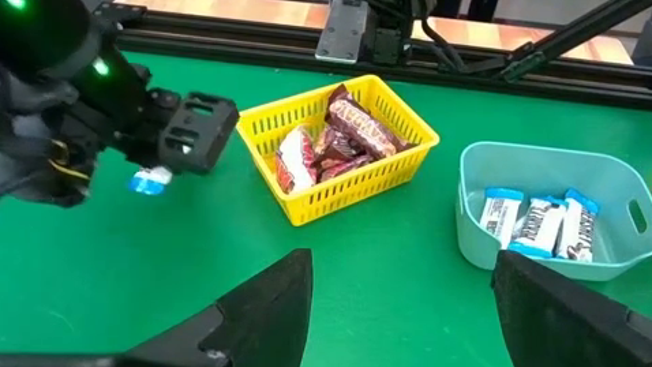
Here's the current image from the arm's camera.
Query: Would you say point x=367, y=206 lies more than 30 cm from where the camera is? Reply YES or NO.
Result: YES
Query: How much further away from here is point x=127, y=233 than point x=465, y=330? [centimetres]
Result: 5.2 cm
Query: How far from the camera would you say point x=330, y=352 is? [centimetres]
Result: 31.0 cm
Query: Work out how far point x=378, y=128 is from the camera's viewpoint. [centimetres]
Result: 39.9 cm
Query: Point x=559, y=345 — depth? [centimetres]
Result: 7.3 cm
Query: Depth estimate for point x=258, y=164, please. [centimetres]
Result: 35.7 cm
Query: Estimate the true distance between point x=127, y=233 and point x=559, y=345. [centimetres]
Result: 36.4 cm
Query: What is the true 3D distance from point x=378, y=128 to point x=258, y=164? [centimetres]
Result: 11.5 cm
